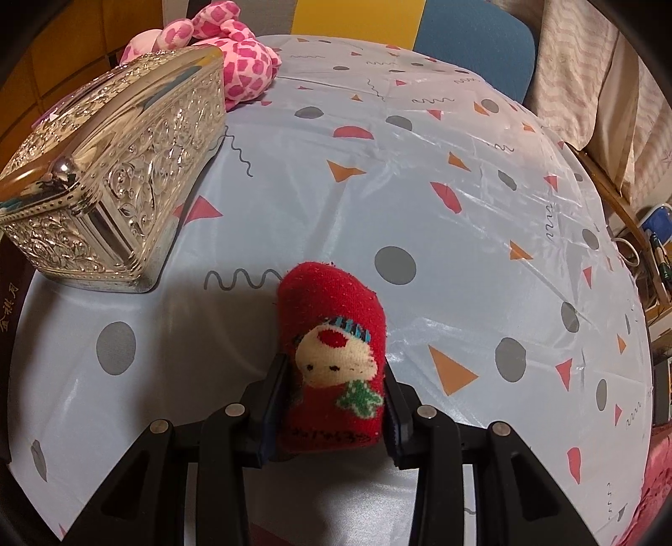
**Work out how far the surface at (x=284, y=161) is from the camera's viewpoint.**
approx. 198 mm

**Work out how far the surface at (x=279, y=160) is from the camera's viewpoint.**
approx. 198 mm

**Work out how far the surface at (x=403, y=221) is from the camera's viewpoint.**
approx. 184 mm

